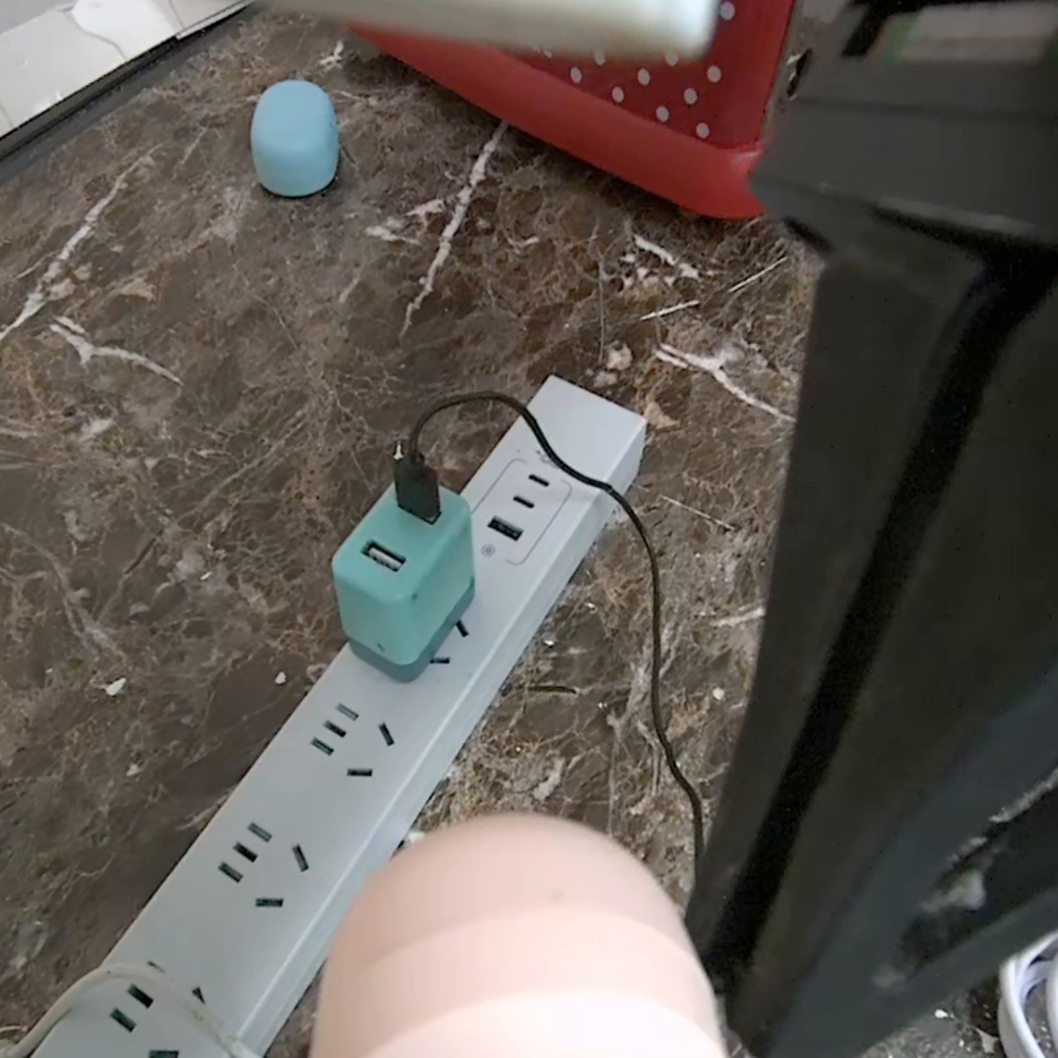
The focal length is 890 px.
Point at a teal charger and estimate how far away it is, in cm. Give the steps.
Pixel: (397, 564)
Edges: (353, 648), (460, 496)
Size in pixels = sqrt((460 - 353)^2 + (648 - 496)^2) = 186 px
True size ≈ 5.3 cm
Distance = focal length * true size / size in pixels = 890 * 5.3 / 186 = 25.4 cm
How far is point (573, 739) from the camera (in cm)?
30.5
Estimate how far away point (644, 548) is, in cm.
34.7
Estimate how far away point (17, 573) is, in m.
0.330
